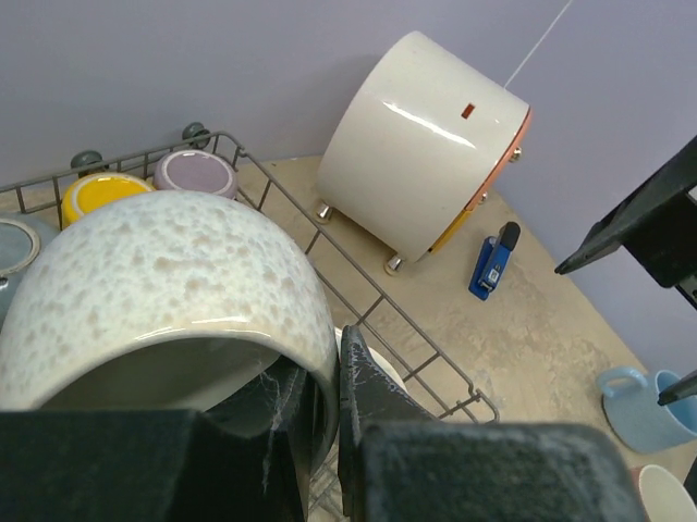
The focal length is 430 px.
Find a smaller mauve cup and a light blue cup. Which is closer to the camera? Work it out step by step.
Smaller mauve cup: pixel (199, 171), depth ~ 44.1 cm
Light blue cup: pixel (647, 426), depth ~ 57.2 cm
Comparison: 44.1 < 57.2
Closer to the camera: smaller mauve cup
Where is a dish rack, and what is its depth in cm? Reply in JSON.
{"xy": [211, 140], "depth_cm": 53.0}
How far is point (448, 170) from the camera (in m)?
0.45
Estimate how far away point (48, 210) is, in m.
0.41
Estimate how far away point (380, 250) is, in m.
0.62
